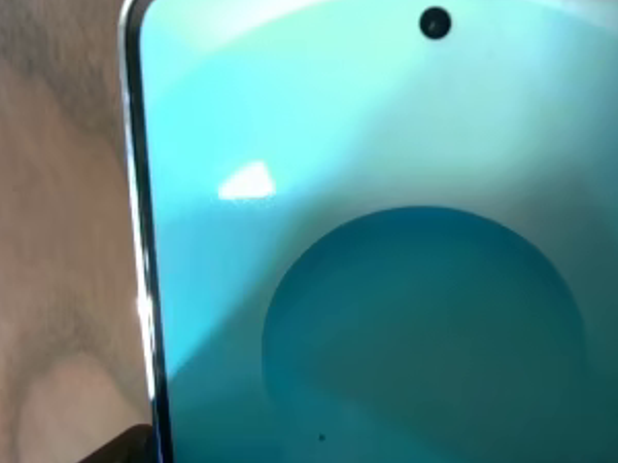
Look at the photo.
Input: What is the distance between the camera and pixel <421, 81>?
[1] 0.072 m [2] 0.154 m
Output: [1]
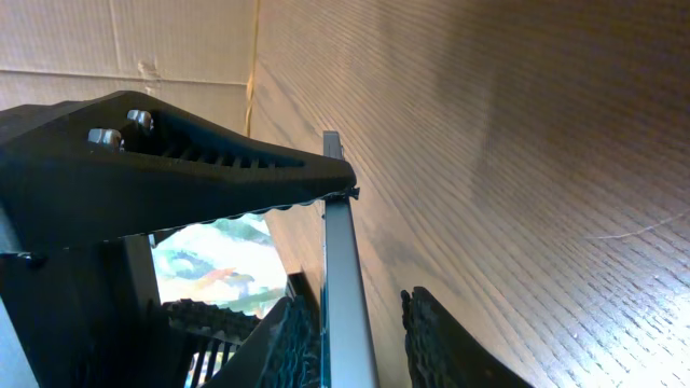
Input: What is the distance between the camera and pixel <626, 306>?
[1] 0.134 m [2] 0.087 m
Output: [1]
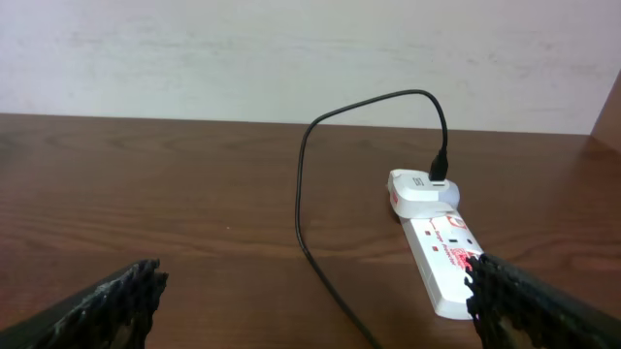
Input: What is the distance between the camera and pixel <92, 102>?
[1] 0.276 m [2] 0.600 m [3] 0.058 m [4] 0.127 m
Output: [2]
